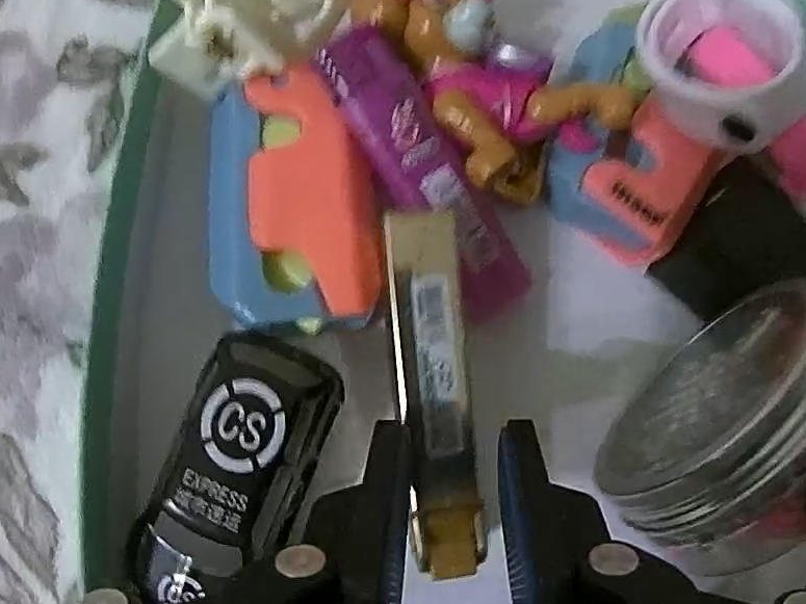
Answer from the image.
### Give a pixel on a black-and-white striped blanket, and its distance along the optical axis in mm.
The camera can't see the black-and-white striped blanket from here.

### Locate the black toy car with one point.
<243, 447>

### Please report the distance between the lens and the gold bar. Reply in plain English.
From the viewpoint of this photo, the gold bar is 132 mm away.

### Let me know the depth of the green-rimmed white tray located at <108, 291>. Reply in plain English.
The camera is separated from the green-rimmed white tray located at <108, 291> by 130 mm.

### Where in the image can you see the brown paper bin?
I don't see the brown paper bin anywhere in the frame.

